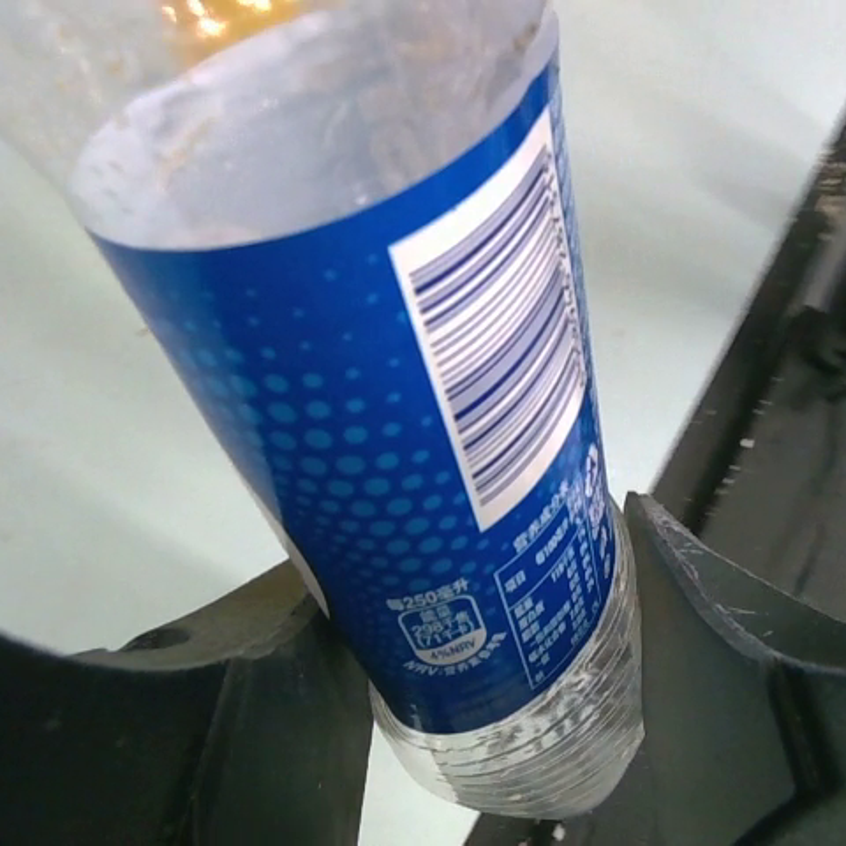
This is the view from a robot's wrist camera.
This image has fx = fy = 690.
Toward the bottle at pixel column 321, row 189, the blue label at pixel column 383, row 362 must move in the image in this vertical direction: up.
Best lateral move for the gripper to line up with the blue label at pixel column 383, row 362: left.
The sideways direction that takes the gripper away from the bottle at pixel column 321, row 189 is right.
